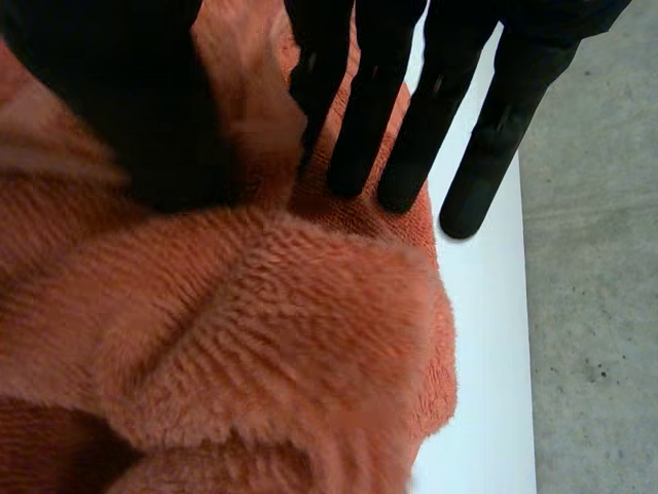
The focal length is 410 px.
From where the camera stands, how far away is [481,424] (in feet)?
1.358

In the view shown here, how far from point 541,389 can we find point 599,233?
21.0 centimetres

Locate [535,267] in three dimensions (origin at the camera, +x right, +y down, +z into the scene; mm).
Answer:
(285, 32, 547)

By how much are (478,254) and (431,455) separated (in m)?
0.226

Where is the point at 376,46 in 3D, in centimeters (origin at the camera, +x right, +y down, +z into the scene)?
(1.6, -6.0, 12.3)

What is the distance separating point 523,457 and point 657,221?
0.317 m

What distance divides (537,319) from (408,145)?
482mm

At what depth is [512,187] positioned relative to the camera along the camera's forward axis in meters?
0.572

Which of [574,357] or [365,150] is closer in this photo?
[365,150]

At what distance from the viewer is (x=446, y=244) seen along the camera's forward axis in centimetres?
43.1

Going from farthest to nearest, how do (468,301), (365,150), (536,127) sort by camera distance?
(536,127), (468,301), (365,150)

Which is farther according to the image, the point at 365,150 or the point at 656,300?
the point at 656,300

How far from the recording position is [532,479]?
0.463m

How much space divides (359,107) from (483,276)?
391mm

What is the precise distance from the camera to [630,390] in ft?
1.445

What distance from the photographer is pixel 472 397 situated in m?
0.411

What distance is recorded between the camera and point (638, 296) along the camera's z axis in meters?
0.462

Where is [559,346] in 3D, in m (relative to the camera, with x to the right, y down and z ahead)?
(0.290, 0.127, 0.498)

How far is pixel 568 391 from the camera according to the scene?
1.566 ft

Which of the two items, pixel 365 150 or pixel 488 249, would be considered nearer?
pixel 365 150

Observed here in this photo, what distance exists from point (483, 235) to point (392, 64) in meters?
0.405

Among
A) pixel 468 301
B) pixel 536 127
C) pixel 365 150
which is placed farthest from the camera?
pixel 536 127

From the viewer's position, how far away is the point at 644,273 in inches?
18.34
